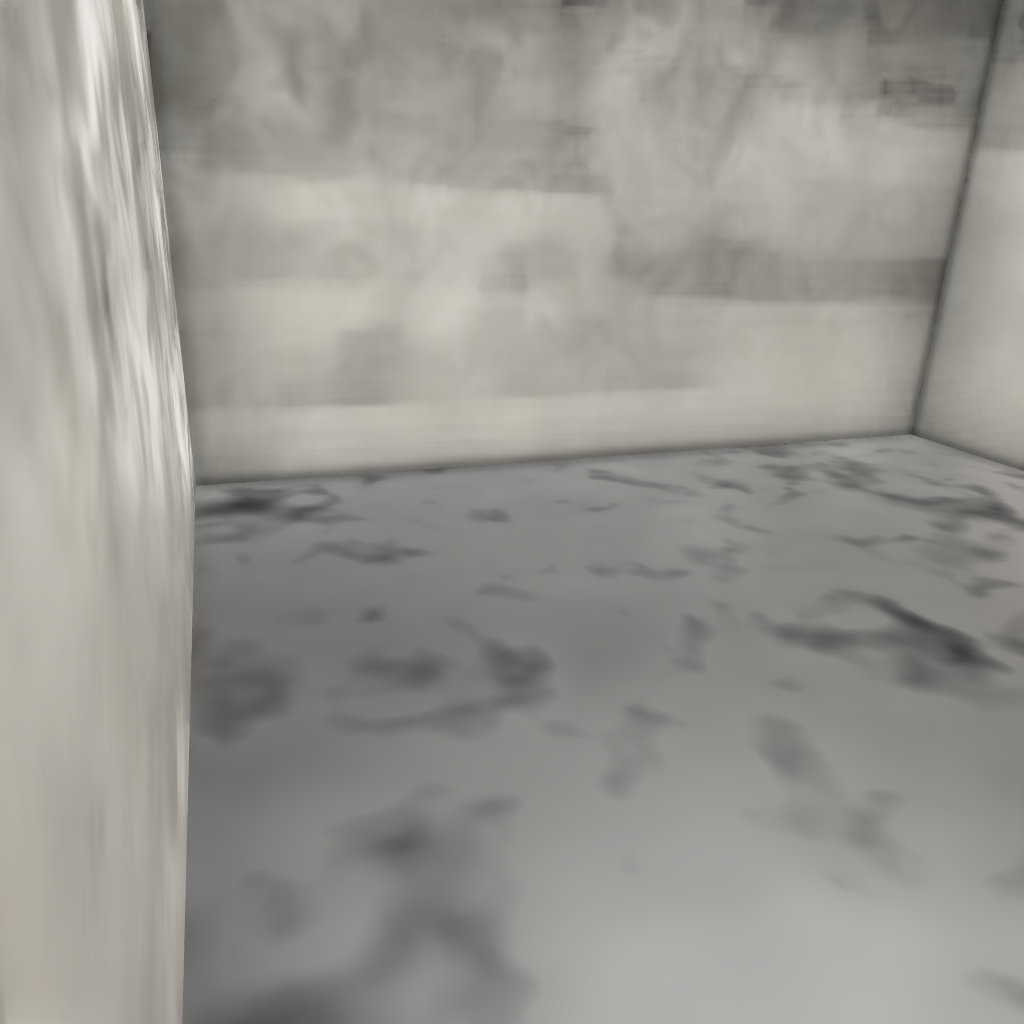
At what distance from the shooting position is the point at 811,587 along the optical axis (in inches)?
10.20

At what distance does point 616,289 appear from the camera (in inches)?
14.41

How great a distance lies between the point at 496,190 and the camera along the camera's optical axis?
1.092ft

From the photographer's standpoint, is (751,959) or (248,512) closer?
(751,959)

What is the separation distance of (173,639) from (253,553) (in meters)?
0.113

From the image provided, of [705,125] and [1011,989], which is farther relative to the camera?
[705,125]

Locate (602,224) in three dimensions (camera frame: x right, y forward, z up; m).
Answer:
(0.040, 0.353, 0.126)

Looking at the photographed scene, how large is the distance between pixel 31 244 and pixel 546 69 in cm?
30.8

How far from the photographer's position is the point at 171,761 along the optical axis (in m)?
0.133

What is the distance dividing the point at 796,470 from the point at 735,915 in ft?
0.917

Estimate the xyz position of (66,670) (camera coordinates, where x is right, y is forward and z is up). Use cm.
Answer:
(-3.4, 6.2, -1.2)

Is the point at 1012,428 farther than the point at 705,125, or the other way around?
the point at 1012,428

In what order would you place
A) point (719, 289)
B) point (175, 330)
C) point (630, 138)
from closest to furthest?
point (175, 330) → point (630, 138) → point (719, 289)

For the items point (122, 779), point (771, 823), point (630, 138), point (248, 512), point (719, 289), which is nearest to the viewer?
point (122, 779)

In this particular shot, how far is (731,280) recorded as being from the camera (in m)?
0.384

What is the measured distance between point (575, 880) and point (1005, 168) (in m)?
0.408

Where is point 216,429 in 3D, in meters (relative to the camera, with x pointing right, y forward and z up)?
(-0.120, 0.327, 0.034)

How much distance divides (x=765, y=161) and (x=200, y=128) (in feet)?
0.799

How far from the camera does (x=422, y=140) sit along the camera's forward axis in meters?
0.317

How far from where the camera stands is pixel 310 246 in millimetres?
316

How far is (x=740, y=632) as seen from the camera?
229mm

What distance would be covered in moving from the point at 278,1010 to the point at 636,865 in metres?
0.064

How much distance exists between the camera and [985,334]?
1.336 ft
